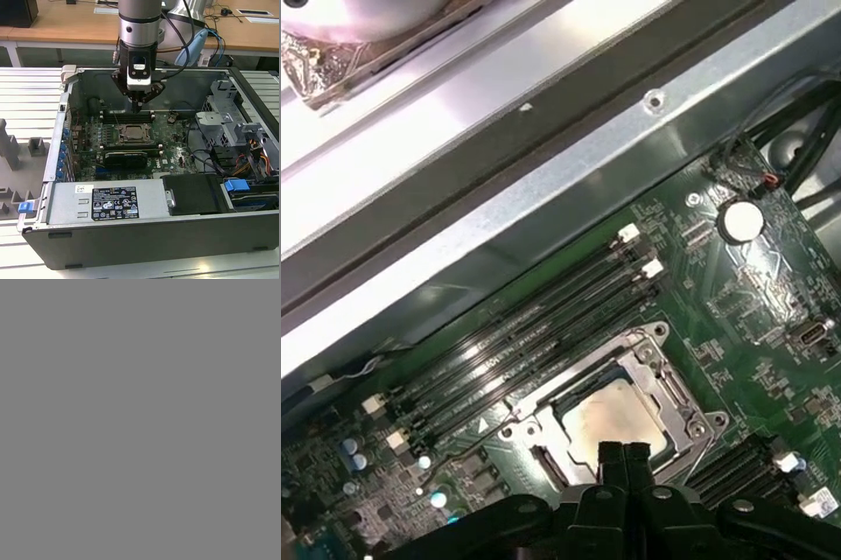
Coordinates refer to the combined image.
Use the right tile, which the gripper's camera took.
If I drew a straight line from the round coin battery at 740,221 to the point at 472,325, how long would it be? Measure in mm. Number only.
Answer: 146
For this image, determine the depth of the round coin battery at 740,221. Measure in mm. Number only.
Answer: 230
The point at 764,284 or the point at 322,296, farther from camera?
Answer: point at 764,284
So how far away from us is the point at 399,497 in this picture? Measure in mm. Number only.
Answer: 240
